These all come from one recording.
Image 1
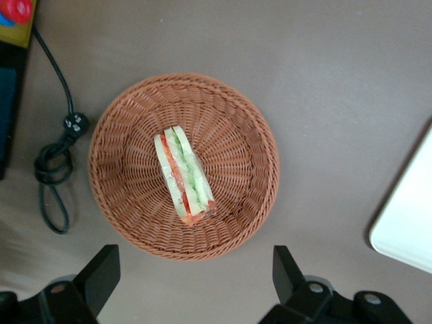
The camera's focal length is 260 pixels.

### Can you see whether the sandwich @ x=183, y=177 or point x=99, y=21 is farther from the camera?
point x=99, y=21

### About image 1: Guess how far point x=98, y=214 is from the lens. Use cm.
47.7

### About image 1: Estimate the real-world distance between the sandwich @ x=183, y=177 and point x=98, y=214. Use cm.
22.4

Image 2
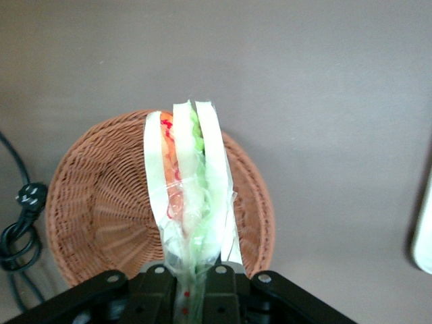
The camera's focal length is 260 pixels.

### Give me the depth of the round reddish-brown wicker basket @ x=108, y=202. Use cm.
36.8

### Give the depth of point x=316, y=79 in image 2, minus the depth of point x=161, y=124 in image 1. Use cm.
-7.9

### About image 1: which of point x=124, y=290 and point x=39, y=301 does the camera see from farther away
point x=124, y=290

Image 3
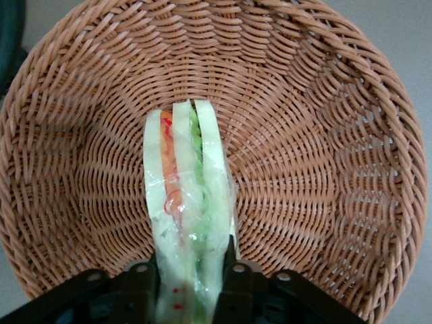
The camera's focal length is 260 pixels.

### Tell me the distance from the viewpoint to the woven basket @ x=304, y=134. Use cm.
20.1

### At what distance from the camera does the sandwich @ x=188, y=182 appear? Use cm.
14.2

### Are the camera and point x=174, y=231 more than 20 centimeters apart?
No.

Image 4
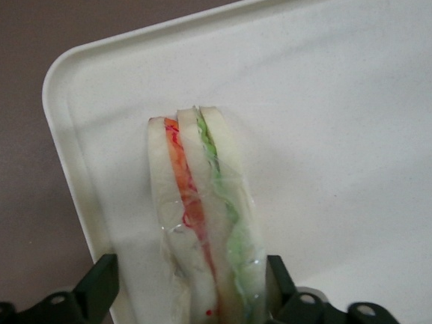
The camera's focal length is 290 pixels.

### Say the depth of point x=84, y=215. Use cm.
19.9

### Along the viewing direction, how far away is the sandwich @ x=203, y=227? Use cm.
13.6

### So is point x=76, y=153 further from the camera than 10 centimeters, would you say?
Yes.

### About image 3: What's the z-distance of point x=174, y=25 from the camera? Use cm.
17.8

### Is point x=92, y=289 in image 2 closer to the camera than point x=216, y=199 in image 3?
Yes.

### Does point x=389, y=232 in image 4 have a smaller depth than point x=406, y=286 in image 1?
Yes.

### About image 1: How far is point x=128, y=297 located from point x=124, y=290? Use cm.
2.0

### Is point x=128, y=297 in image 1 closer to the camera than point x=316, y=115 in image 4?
No.

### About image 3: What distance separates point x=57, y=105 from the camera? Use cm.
19.2

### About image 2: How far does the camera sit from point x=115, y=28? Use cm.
35.5

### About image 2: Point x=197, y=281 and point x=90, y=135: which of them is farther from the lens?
point x=90, y=135

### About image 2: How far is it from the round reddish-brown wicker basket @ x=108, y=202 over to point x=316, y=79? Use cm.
32.9

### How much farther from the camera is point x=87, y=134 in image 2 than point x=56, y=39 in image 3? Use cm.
15.1

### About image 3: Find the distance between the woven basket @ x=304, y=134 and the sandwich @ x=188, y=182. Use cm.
10.6

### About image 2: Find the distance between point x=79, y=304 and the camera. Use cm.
9.4

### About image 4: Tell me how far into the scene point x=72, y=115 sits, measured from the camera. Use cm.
19.8

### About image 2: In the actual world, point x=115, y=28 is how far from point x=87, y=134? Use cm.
15.5

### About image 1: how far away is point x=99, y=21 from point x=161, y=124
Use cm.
18.6

